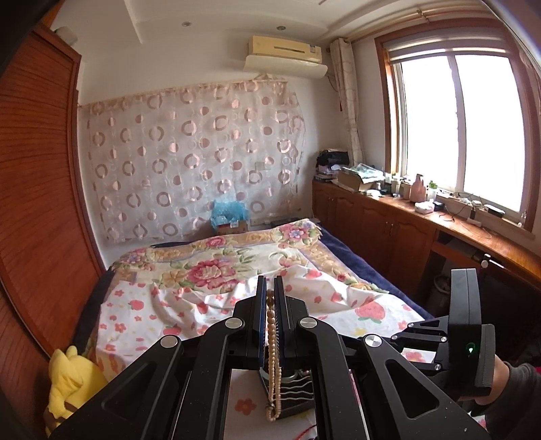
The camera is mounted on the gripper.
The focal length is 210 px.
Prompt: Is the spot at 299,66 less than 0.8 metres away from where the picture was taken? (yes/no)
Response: No

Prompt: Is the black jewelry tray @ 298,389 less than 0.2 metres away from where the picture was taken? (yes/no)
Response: No

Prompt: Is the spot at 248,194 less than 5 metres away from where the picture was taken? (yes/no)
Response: Yes

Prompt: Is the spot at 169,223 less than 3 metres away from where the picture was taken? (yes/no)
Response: Yes

